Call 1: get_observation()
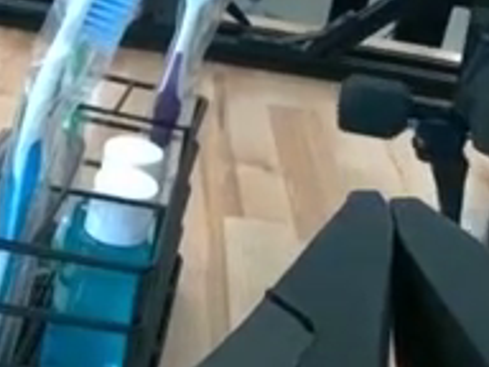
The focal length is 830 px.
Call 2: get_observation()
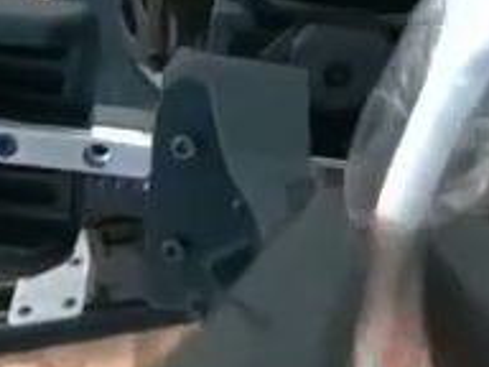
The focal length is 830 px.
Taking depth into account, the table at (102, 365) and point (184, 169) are 0.473 m apart.
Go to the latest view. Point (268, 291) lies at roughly 0.079 m from the camera.
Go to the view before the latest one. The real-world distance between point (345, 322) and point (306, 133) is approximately 0.630 m.
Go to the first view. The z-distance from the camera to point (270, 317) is 0.074 m.
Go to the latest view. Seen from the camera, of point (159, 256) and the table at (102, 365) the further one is the table at (102, 365).
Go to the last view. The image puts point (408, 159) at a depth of 0.095 m.
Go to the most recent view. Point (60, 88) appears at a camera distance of 0.185 m.
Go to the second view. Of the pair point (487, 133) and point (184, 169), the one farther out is point (184, 169).
